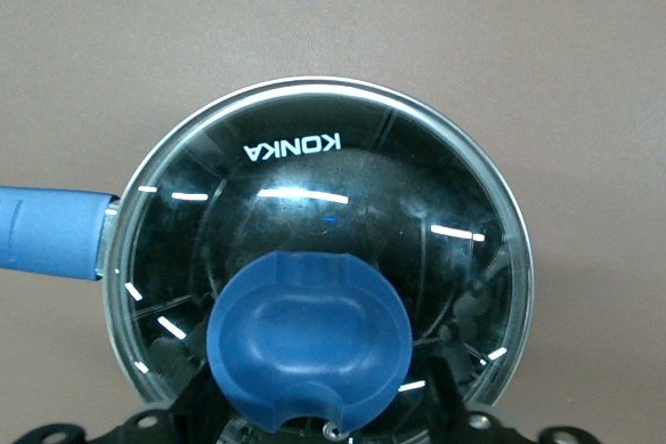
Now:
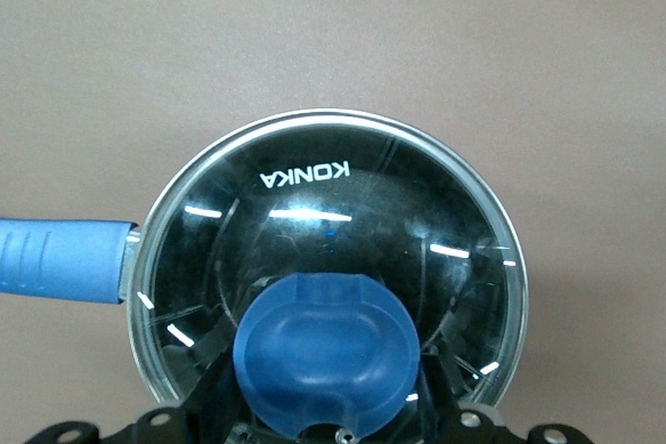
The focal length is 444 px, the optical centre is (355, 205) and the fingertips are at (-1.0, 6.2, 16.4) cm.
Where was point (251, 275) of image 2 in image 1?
[241, 263]
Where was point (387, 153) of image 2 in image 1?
[383, 126]
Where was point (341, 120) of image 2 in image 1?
[334, 89]
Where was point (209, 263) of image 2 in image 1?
[195, 248]
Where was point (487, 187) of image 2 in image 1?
[491, 164]
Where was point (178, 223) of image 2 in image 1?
[157, 198]
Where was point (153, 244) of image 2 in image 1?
[131, 221]
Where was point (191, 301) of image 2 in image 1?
[170, 283]
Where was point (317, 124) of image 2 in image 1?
[307, 94]
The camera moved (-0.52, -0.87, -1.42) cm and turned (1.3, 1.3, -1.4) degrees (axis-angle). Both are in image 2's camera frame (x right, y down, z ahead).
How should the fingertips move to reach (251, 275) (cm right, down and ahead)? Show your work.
Match in image 1: (241, 263)
Lens distortion: small
With the camera's turn undone = (241, 263) rotated by (-1.3, -1.3, 1.4) degrees = (228, 271)
Shift in x = 228 - 251 = -23 px
Pixels from centre = 228 - 355 = -127 px
Depth = (focal length × move right - pixels from centre × move ahead) / shift = (444 × (-0.52) - (-127) × (-1.42)) / (-23) = (-230.88 - 180.34) / (-23) = -411.22 / (-23) = 17.9 cm
Right of the camera = (x - centre x) × depth / focal length = (251 - 355) × 17.9 / 444 = -4.2 cm
Down from the camera = (y - centre y) × depth / focal length = (275 - 205) × 17.9 / 444 = 2.8 cm
From the fingertips = (right, down, depth) - fingertips = (-4.2, 2.8, 17.9) - (-1.0, 6.2, 16.4) = (-3.2, -3.4, 1.5) cm
Between the fingers? no
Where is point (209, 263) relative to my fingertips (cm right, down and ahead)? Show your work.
Match in image 1: (195, 248)
Lens distortion: small
With the camera's turn undone = (195, 248) rotated by (-1.3, -1.3, 1.4) degrees = (182, 255)
Shift in x = 182 - 209 = -27 px
Pixels from centre = 182 - 355 = -173 px
Depth = (focal length × move right - pixels from centre × move ahead) / shift = (444 × (-0.52) - (-173) × (-1.42)) / (-27) = (-230.88 - 245.66) / (-27) = -476.54 / (-27) = 17.6 cm
Right of the camera = (x - centre x) × depth / focal length = (209 - 355) × 17.6 / 444 = -5.8 cm
Down from the camera = (y - centre y) × depth / focal length = (263 - 205) × 17.6 / 444 = 2.3 cm
From the fingertips = (right, down, depth) - fingertips = (-5.8, 2.3, 17.6) - (-1.0, 6.2, 16.4) = (-4.8, -3.9, 1.2) cm
Between the fingers? no
